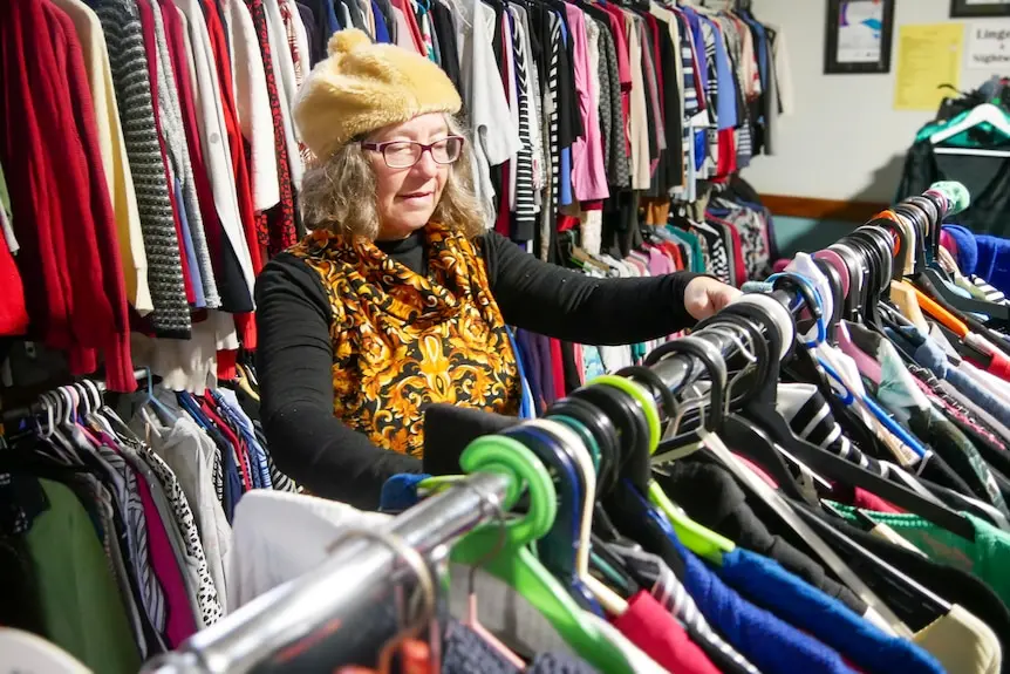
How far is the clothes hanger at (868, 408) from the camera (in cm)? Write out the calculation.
Opposite edges: (777, 275), (957, 534)
Physical size ≈ 25.5 cm
Apparent size = √((957 - 777)² + (534 - 275)²) = 315 px
Focal length ≈ 810 px
Distance = focal length × physical size / apparent size = 810 × 25.5 / 315 = 65.6 cm
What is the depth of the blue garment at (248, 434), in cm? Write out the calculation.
Opposite edges: (221, 387), (269, 489)
Physical size ≈ 22.2 cm
Apparent size = √((269 - 221)² + (489 - 387)²) = 113 px
Distance = focal length × physical size / apparent size = 810 × 22.2 / 113 = 159.1 cm
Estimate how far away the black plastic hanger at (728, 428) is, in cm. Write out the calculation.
Opposite edges: (769, 332), (770, 487)
Physical size ≈ 13.2 cm
Apparent size = √((770 - 769)² + (487 - 332)²) = 155 px
Distance = focal length × physical size / apparent size = 810 × 13.2 / 155 = 69.0 cm
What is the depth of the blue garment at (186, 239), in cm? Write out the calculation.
Opposite edges: (180, 180), (196, 307)
Physical size ≈ 24.0 cm
Apparent size = √((196 - 180)² + (307 - 180)²) = 128 px
Distance = focal length × physical size / apparent size = 810 × 24.0 / 128 = 151.9 cm
